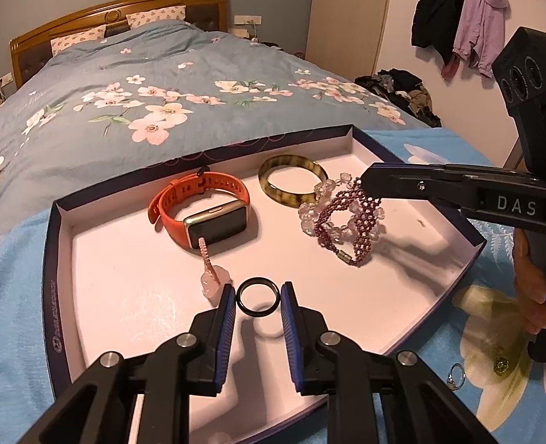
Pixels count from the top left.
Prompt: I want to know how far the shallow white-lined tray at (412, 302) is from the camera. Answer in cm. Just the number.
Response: 15.5

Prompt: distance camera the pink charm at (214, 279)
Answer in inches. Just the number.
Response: 5.4

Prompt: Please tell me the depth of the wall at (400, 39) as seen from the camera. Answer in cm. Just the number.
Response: 128.9

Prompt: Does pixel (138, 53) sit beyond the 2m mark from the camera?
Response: no

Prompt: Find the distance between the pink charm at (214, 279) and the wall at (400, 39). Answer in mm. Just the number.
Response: 1974

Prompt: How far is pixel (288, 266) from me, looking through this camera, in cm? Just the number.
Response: 16.5

